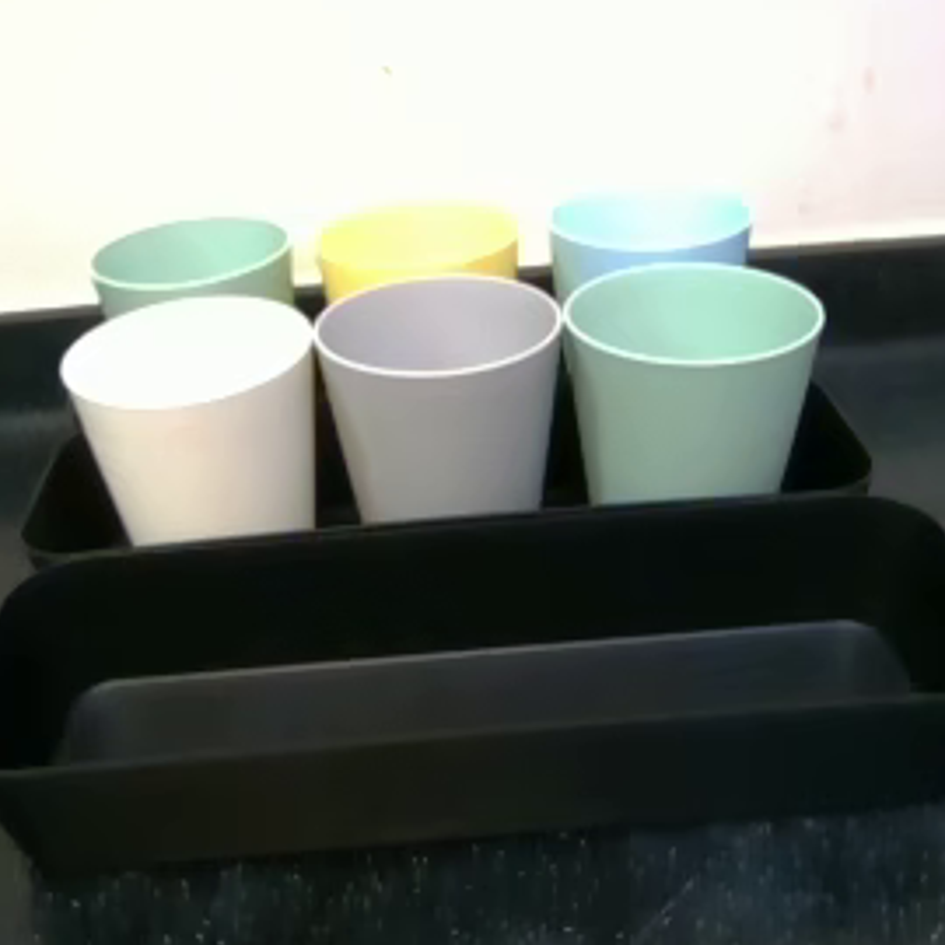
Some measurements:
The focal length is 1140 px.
If you listed the objects in the order a Hebrew reader scans a line, which comes first, the yellow cup seen at (404,243) or the white cup seen at (232,348)?
the yellow cup
If a curtain were drawn across the photo starting from the right edge, would the black tray seen at (691,663) be hidden before the centre is?
yes
If you cropped inward from the left edge of this photo, which would be cut off first, the teal cup seen at (708,421) or the yellow cup seen at (404,243)?
the yellow cup
If this photo were placed immediately to the left of another photo, would the teal cup seen at (708,421) be closer to the join than to this photo's outer edge?
yes
